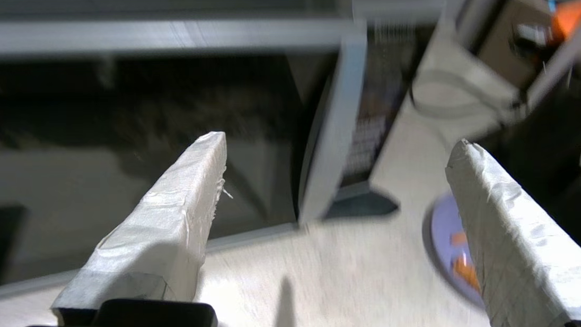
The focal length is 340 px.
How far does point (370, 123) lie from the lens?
14.53 inches

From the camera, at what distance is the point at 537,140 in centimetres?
50.1

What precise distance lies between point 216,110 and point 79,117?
92 millimetres

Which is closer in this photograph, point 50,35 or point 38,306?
point 50,35

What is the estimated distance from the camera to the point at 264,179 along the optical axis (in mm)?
367

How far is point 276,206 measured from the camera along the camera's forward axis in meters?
0.414

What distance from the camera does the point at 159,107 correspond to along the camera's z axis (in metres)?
0.252

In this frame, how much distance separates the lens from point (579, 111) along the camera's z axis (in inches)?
17.25

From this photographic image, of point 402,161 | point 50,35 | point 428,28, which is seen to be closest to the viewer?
point 50,35

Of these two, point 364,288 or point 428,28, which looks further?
point 364,288

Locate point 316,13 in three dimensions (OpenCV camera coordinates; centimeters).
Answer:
(1.9, -11.1, 25.4)

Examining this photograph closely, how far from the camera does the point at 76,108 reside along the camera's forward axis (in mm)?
226

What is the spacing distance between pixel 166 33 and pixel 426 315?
384mm

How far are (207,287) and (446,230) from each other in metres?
0.308

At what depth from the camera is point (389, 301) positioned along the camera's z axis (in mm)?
392

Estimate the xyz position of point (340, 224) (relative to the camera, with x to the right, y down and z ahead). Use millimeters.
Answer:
(67, 82, 458)

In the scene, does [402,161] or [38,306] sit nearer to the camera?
[38,306]

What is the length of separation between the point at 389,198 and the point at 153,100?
1.149 feet

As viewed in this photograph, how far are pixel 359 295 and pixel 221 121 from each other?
0.256m

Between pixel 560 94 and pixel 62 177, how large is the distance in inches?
23.29

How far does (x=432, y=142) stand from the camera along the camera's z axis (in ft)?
1.894

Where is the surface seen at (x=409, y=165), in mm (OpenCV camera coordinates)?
(190, 3, 540)

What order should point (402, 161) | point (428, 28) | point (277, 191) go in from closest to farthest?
1. point (428, 28)
2. point (277, 191)
3. point (402, 161)
